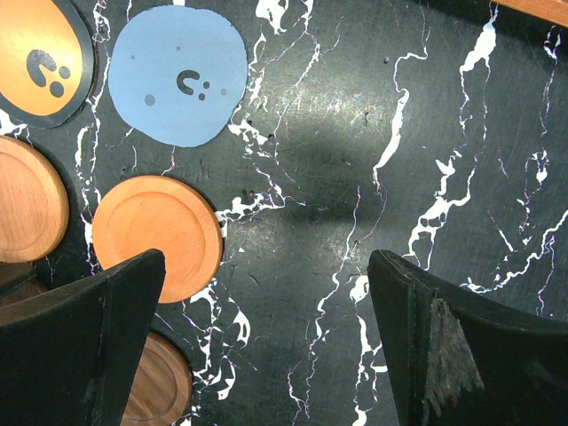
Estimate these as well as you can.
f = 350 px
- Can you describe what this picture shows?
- Two dark gripper fingers reach over a black marble-patterned surface with white veins, where several flat round pieces in orange, blue and brown lie toward the left.
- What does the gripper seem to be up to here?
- It seems to be hovering open over a table, perhaps about to pick up or arrange the flat discs.
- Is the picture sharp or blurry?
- Mostly sharp
- depth of the grey-blue coaster seen at column 177, row 75
Reply in plain English.
- About 8.4 inches from the camera.
- Can you tell how far point column 414, row 226 is from the camera? Reply in plain English.
- About 8.8 inches.
